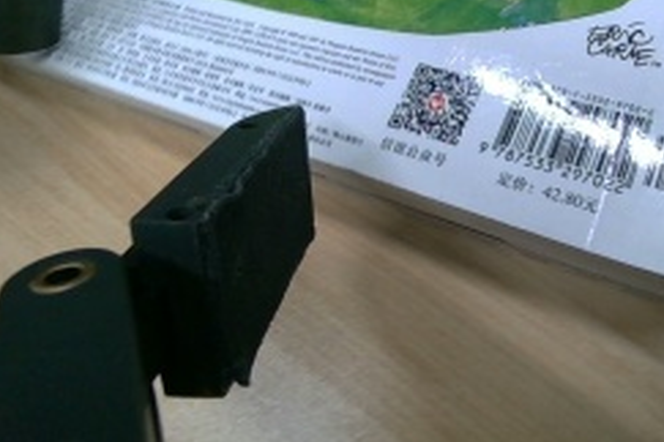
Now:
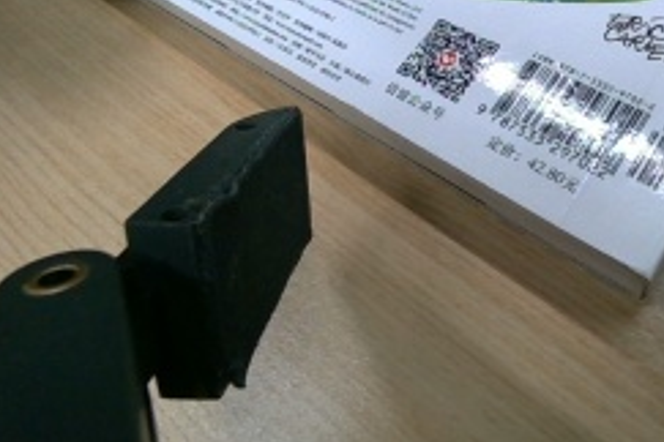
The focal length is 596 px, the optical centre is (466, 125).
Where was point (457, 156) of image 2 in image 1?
moved
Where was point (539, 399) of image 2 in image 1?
out of view
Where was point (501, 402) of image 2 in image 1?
out of view
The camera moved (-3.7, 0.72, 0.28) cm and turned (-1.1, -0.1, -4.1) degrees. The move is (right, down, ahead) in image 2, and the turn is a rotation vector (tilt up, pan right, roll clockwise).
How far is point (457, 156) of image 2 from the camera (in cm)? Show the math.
In image 1: it moved, so can't triangulate
Depth ≈ 9.3 cm
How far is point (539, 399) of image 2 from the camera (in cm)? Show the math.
In image 1: out of view, so can't triangulate
Depth ≈ 9.6 cm
